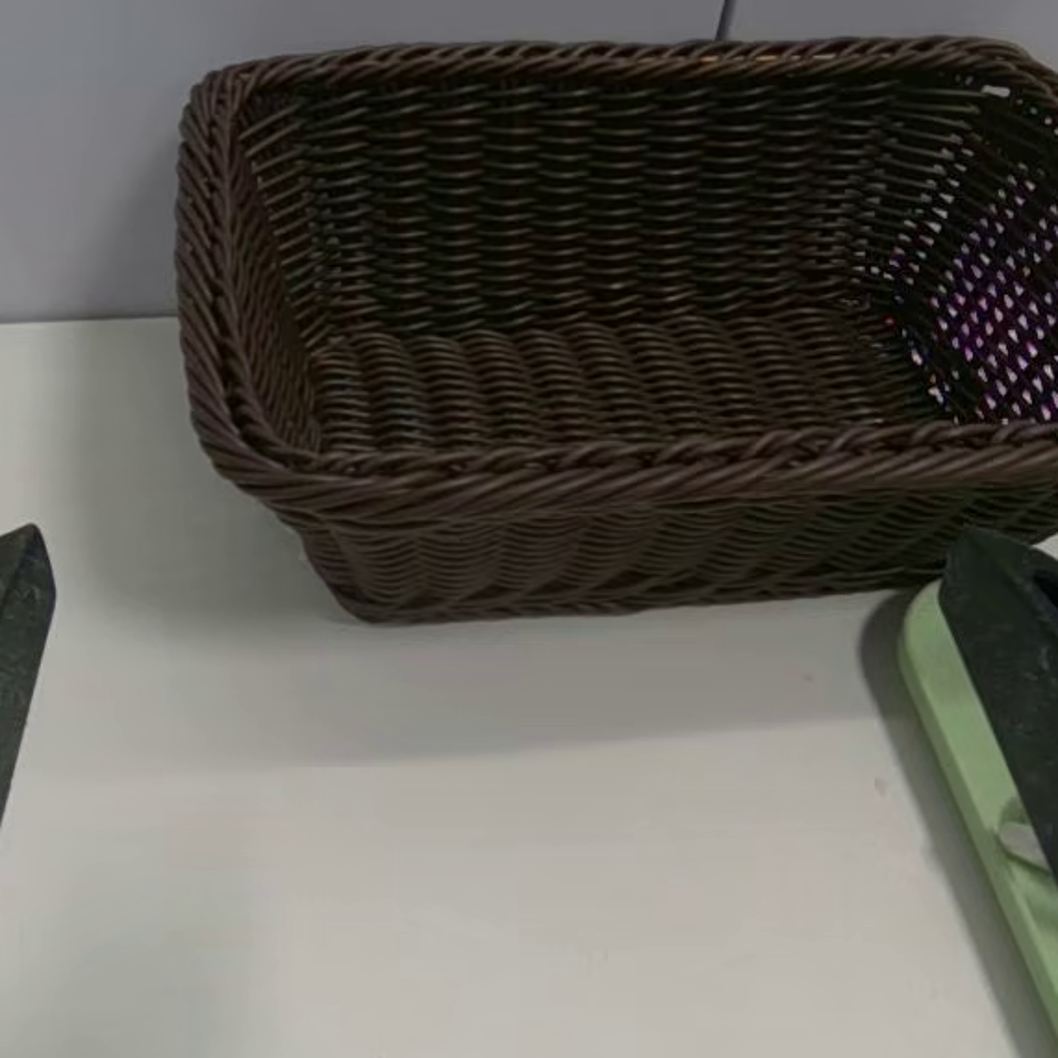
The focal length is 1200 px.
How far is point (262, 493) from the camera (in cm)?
28.8
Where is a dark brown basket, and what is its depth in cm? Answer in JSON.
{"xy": [697, 308], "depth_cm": 46.5}
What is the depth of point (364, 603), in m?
0.37
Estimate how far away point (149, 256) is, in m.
0.46
